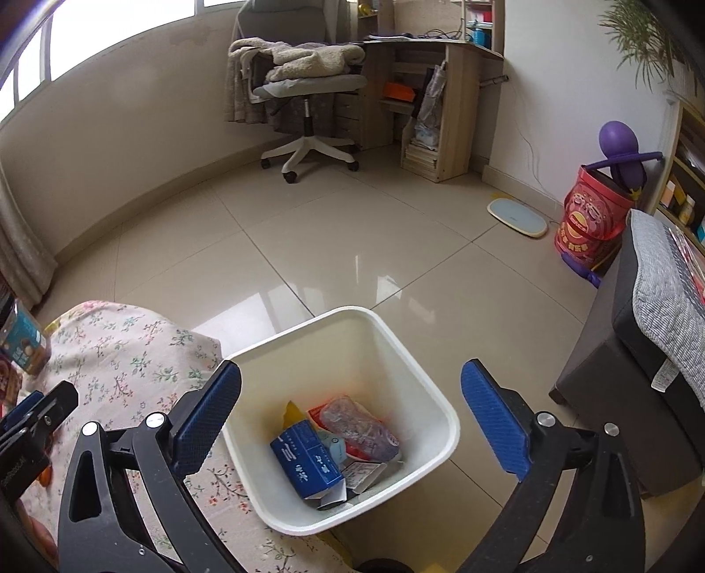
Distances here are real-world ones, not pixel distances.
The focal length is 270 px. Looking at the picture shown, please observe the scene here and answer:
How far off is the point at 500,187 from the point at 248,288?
126.2 centimetres

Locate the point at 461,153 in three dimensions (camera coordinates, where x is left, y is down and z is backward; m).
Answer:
(-0.555, -0.690, -1.193)

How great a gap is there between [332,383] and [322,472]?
0.486 ft

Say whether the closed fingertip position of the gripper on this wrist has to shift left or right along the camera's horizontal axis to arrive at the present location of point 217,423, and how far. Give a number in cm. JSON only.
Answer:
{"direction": "left", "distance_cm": 5.0}

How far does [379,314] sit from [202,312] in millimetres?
504

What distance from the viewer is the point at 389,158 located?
1.458 meters

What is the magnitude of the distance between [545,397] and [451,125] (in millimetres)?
1144

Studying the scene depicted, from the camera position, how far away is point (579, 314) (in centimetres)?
63.9

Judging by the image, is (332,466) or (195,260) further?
(195,260)

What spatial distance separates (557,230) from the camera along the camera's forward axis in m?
0.959

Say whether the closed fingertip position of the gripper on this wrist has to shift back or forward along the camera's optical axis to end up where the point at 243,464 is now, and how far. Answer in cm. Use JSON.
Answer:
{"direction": "forward", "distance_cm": 8.5}

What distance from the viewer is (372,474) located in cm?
35.8

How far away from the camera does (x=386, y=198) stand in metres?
1.095

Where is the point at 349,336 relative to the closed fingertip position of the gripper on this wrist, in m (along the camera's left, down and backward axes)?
(0.006, 0.029, -0.235)

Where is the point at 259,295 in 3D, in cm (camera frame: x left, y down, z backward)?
(26.4, 2.0, -73.9)

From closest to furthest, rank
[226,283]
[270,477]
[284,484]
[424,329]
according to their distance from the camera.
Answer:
[270,477]
[284,484]
[424,329]
[226,283]

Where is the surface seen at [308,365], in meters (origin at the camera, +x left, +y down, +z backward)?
(0.062, 0.106, -0.364)

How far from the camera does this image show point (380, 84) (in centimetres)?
129.5

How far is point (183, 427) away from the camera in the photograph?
6.2 cm

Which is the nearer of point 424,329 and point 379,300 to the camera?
point 424,329

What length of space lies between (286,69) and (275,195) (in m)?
0.588

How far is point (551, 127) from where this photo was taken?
2.601 feet

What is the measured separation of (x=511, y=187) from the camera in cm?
113.3

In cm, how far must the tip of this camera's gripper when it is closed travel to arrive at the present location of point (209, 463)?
22.3

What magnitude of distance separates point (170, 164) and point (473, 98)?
1658mm

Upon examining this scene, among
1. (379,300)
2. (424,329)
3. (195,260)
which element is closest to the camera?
(424,329)

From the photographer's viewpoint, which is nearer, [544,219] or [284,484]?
[284,484]
